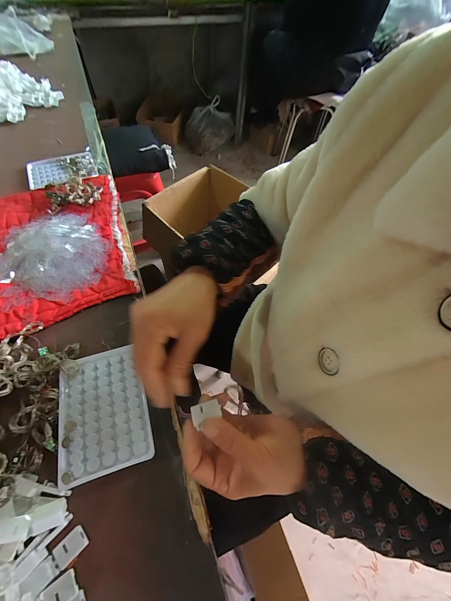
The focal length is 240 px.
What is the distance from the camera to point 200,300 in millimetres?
233

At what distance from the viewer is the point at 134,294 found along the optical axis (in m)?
0.370

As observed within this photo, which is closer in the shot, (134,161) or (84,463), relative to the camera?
(84,463)

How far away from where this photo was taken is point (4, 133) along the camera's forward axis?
57.0 cm

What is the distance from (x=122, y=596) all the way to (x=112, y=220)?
48.4cm

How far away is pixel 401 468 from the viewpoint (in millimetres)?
190

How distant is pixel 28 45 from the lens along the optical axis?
775 mm

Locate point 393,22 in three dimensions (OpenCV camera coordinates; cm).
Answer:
(94.4, -157.0, 132.8)

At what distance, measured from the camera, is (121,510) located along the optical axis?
0.817 ft

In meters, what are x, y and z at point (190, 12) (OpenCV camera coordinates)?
(-0.194, -1.597, 1.289)

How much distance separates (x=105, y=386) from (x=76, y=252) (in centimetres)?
22.9

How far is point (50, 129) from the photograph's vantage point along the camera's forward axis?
57.5 centimetres

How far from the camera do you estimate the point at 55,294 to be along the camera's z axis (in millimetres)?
355

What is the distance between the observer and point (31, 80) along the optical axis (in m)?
0.663

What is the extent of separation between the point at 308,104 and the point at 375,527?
1.745 meters

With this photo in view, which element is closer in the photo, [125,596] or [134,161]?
[125,596]

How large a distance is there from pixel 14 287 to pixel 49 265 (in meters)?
0.058

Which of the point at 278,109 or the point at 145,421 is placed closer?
the point at 145,421

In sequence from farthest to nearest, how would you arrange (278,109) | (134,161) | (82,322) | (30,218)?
(278,109) → (134,161) → (30,218) → (82,322)

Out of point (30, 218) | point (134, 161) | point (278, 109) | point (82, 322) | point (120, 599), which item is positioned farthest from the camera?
point (278, 109)

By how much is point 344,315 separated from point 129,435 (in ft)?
0.836

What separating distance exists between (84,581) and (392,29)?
2.381 meters

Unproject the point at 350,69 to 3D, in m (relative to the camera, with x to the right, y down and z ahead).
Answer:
(0.620, -1.157, 1.178)
